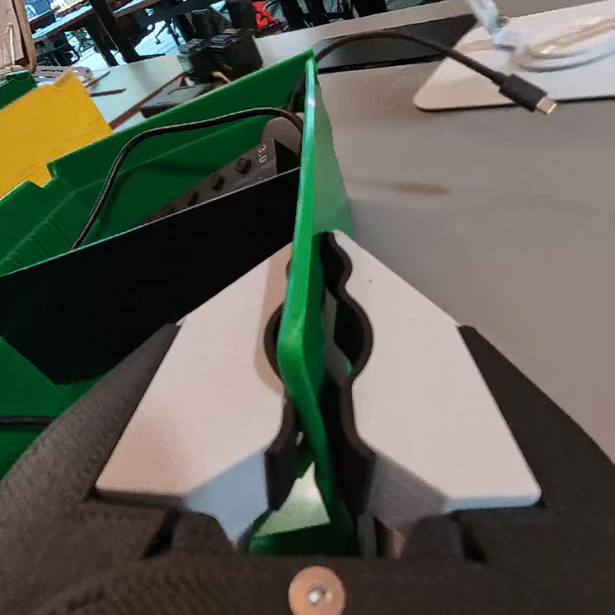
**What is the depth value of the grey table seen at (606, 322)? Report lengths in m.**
Depth: 0.197 meters.

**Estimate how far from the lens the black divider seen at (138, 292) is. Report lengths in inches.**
Somewhere near 9.0 inches.

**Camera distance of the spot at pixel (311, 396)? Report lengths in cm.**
That's 9.4 centimeters.

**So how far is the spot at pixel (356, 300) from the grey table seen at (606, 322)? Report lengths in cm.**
About 15.1 centimeters, straight-line.

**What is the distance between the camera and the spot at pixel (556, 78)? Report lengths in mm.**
I'd estimate 334 millimeters.

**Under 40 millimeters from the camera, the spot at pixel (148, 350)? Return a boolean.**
false

